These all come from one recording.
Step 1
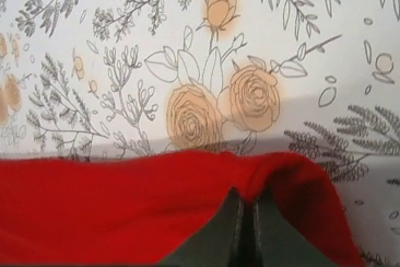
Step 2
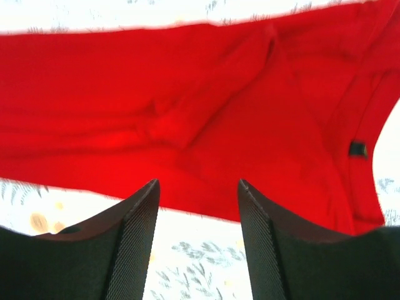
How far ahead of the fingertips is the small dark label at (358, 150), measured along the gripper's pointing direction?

77mm

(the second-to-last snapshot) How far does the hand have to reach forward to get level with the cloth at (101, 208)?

54mm

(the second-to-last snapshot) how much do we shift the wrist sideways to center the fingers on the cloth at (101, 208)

left by 93mm

